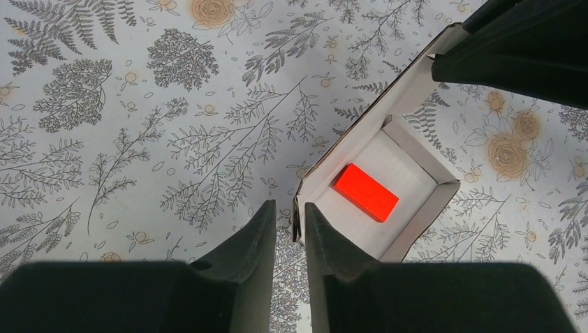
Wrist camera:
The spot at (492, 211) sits 272 millimetres from the camera.
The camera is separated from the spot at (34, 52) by 252 millimetres.
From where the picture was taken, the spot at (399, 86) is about 181 millimetres away.
